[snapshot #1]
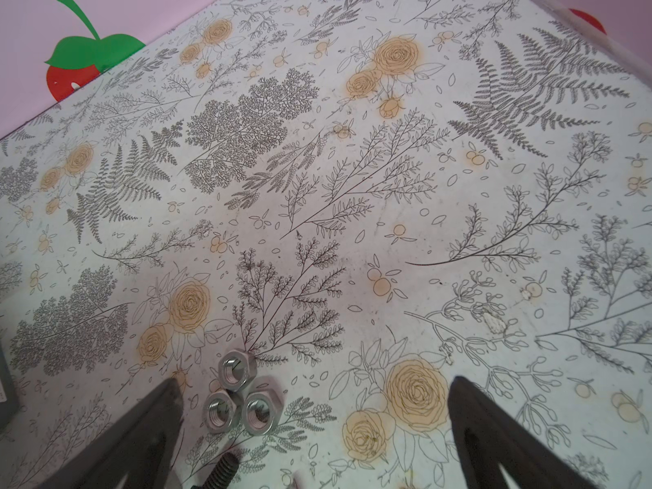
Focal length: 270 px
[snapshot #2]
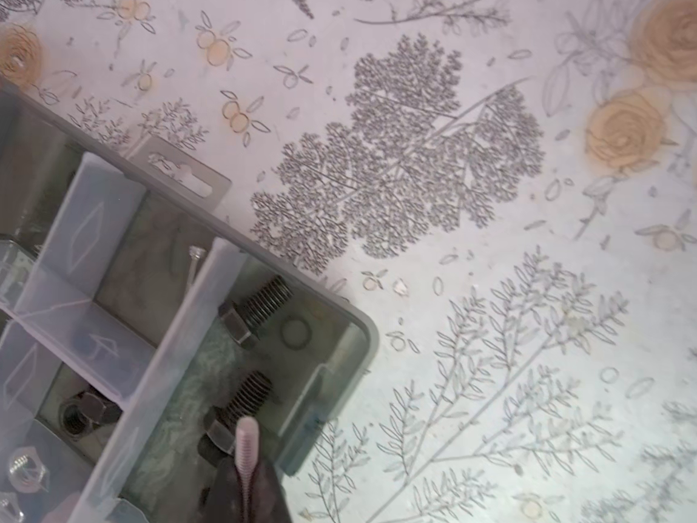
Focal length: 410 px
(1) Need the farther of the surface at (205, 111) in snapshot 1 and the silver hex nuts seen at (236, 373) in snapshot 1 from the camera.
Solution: the surface at (205, 111) in snapshot 1
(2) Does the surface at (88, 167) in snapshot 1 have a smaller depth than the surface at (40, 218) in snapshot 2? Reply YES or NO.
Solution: NO
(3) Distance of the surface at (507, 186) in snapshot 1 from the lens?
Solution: 205 mm
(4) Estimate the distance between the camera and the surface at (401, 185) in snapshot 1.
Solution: 222 mm
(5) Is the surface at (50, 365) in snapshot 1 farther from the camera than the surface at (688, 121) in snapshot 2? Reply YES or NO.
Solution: YES
